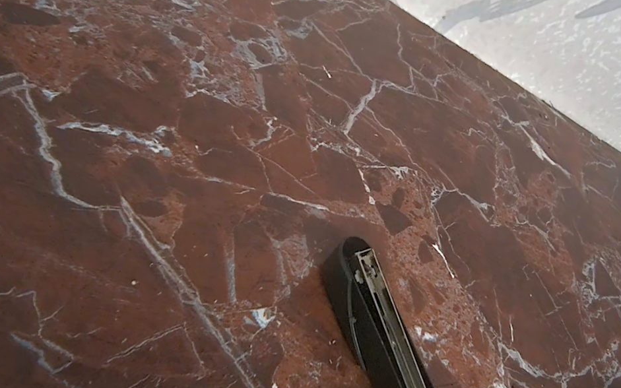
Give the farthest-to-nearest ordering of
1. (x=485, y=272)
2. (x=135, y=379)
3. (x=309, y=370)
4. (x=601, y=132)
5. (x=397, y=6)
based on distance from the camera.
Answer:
1. (x=601, y=132)
2. (x=397, y=6)
3. (x=485, y=272)
4. (x=309, y=370)
5. (x=135, y=379)

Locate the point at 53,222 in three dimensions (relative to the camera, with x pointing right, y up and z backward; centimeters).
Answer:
(-11.7, -1.2, -21.5)

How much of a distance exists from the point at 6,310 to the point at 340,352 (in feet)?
0.518

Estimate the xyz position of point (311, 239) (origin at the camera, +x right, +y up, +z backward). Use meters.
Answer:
(0.002, -0.026, -0.280)

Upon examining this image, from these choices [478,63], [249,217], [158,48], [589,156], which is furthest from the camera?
[589,156]

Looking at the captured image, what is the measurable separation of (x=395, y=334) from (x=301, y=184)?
0.354 feet

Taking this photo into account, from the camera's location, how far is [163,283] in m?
0.226

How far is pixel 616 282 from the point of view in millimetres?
439

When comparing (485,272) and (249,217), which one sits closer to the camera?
(249,217)

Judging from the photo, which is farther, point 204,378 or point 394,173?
point 394,173

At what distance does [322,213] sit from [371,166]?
0.220ft

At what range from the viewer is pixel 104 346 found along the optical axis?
20.1 centimetres

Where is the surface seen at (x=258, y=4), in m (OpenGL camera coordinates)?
(-0.041, 0.145, -0.361)

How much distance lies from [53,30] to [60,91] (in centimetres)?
4.0

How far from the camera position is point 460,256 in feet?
1.117

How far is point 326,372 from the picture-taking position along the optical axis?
245mm

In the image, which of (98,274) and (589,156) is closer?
(98,274)

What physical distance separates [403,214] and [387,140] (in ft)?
0.209

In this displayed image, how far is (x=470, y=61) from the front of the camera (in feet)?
1.662

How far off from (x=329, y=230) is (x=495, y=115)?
0.934 ft

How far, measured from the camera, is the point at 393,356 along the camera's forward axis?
237 mm

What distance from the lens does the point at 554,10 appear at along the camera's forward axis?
51.1 centimetres

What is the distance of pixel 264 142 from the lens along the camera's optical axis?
0.298m
